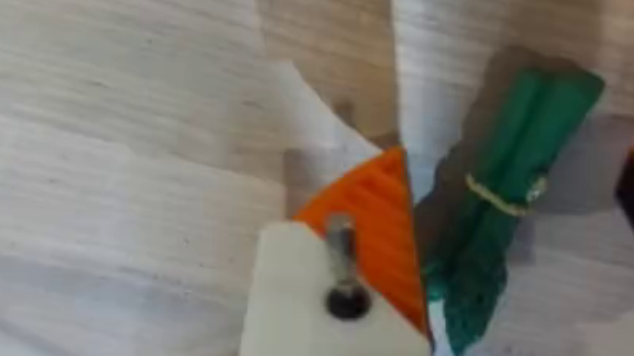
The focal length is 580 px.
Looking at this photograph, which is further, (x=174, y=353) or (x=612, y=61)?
(x=174, y=353)

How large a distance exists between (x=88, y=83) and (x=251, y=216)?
6.8 centimetres

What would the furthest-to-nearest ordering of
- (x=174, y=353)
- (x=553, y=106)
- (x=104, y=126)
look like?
(x=174, y=353)
(x=104, y=126)
(x=553, y=106)

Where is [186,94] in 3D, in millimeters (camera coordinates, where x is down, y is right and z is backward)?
(-27, -43, -197)

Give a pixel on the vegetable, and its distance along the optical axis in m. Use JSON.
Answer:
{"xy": [500, 203], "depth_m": 0.189}

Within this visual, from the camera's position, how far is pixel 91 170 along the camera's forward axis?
0.21 metres

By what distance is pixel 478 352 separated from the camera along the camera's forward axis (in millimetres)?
218

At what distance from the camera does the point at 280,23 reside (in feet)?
0.62

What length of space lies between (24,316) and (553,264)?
0.632 feet

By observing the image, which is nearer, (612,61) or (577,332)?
(612,61)

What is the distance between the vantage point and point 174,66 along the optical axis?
195 mm

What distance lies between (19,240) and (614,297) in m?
0.21

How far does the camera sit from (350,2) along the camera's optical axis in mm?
187

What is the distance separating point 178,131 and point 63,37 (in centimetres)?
4.5

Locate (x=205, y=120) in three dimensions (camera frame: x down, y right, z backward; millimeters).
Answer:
(-19, -37, -199)

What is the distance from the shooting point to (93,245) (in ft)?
0.70

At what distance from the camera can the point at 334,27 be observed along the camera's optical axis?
0.621 feet

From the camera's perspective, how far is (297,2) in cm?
18.8
